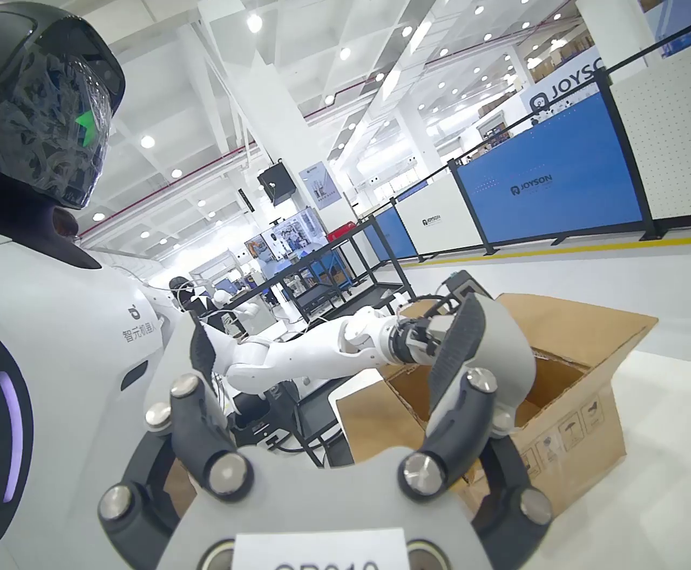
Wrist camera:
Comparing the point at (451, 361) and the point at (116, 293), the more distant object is the point at (116, 293).
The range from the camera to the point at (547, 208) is 2.3 meters.
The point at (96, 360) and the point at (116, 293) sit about 0.1 meters from each other.
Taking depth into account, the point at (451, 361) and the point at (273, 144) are 4.3 meters apart.
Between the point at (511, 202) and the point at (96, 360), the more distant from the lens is the point at (511, 202).
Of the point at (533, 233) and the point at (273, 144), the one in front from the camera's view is the point at (533, 233).
